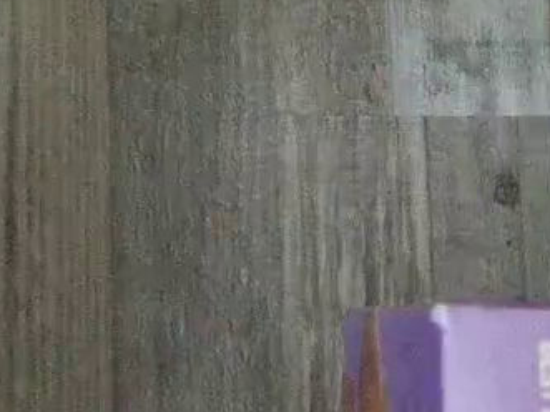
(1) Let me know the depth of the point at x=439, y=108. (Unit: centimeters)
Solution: 51.1
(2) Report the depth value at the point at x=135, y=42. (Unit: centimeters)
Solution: 50.5
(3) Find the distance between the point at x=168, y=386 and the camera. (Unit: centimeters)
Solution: 47.3
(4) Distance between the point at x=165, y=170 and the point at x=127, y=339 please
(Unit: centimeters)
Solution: 8.5
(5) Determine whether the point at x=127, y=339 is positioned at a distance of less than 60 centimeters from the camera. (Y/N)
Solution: Y
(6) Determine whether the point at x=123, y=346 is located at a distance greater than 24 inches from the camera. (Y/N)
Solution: N
